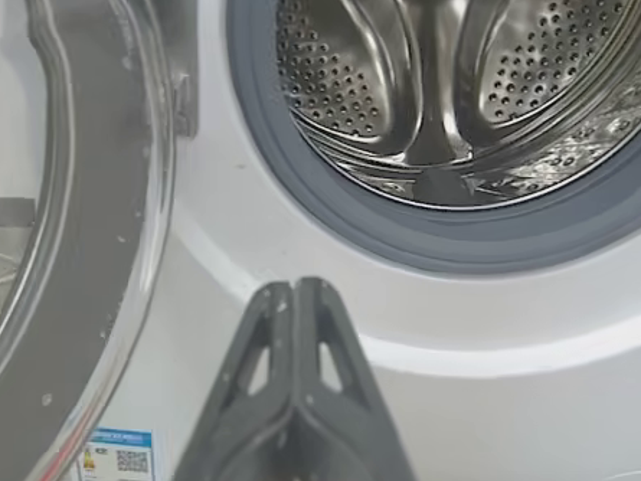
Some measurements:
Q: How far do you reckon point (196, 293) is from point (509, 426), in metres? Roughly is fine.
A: 0.27 metres
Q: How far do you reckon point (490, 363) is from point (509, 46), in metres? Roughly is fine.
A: 0.44 metres
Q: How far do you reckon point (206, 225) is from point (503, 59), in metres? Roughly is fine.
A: 0.49 metres
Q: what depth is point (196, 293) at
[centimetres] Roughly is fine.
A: 51 centimetres
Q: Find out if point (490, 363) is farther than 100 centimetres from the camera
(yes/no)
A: no
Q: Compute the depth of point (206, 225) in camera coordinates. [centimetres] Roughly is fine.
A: 51 centimetres
